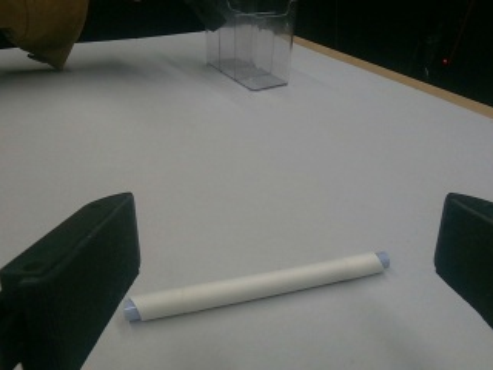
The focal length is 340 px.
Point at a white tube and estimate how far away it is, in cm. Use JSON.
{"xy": [256, 287], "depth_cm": 17.8}
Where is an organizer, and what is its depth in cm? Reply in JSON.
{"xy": [251, 42], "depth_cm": 39.5}
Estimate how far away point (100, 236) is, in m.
0.07
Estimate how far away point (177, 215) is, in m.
0.23
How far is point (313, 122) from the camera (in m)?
0.36
